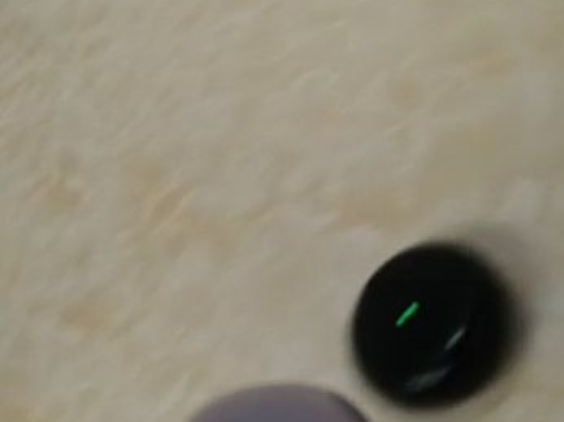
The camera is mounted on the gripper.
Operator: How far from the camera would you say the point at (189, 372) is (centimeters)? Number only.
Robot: 29.8
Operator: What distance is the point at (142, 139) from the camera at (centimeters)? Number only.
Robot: 39.9
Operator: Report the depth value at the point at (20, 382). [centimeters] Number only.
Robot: 36.1
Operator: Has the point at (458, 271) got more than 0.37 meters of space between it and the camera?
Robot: no
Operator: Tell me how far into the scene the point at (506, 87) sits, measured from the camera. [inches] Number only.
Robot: 10.9
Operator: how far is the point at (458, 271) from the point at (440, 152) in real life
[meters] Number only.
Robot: 0.065
